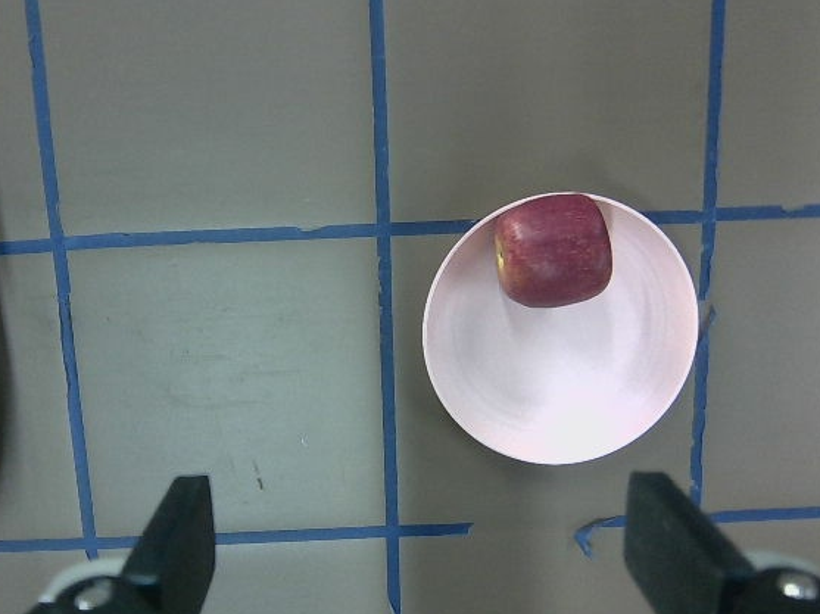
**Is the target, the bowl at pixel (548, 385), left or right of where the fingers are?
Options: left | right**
right

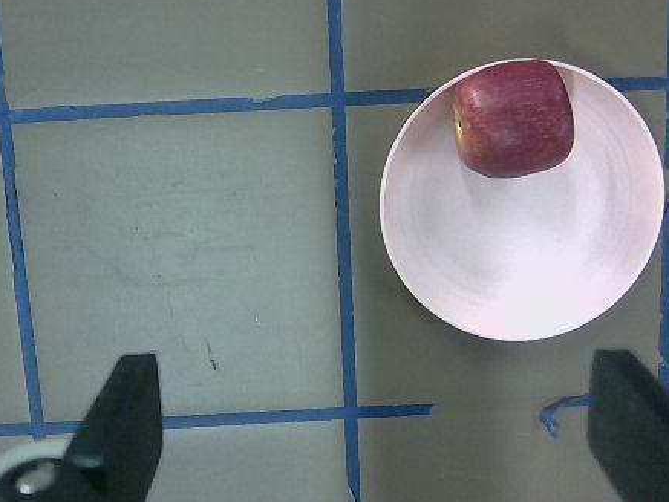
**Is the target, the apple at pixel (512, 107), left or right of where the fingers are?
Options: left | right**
right

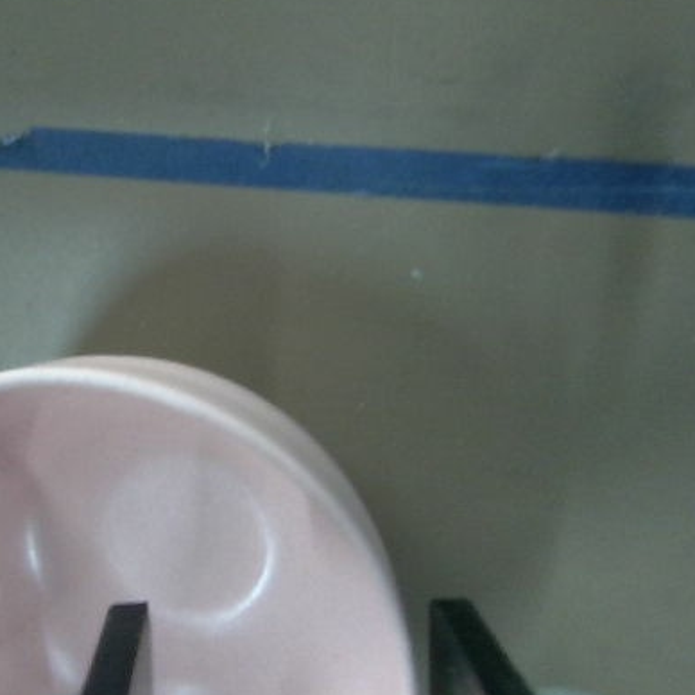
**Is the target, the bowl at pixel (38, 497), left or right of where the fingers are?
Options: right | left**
left

